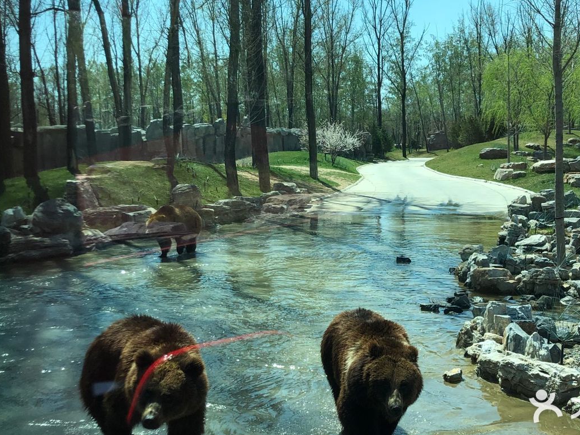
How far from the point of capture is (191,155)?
132ft

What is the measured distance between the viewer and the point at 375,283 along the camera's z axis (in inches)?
422

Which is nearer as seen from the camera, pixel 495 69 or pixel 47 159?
pixel 47 159

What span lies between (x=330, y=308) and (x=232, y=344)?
206 centimetres

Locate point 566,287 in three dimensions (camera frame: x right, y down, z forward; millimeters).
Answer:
(4592, 1170, 9797)

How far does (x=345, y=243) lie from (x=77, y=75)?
602 inches

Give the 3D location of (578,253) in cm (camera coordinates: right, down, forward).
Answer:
(613, 77, 1249)

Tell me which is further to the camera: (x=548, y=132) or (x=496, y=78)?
(x=496, y=78)

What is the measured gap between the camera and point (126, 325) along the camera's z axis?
471 centimetres

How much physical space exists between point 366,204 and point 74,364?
64.6 ft

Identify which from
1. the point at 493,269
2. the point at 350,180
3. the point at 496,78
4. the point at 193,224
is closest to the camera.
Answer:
the point at 493,269

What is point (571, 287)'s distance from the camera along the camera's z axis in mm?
9724

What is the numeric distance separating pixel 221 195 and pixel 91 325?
1551cm

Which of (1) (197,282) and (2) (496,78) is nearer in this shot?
(1) (197,282)

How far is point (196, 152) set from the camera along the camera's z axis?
41.3m

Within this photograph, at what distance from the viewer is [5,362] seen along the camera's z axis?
22.1 ft

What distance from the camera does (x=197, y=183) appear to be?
79.3ft

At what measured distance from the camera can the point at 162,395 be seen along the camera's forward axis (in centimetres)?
392

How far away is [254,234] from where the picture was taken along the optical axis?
56.6 ft

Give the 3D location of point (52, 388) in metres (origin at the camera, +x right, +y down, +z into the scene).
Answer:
(-2.31, 1.67, 6.00)

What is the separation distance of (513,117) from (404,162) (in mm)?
19501

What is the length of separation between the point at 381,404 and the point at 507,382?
77.4 inches

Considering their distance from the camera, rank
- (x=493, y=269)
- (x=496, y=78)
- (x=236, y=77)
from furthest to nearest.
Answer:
(x=496, y=78), (x=236, y=77), (x=493, y=269)
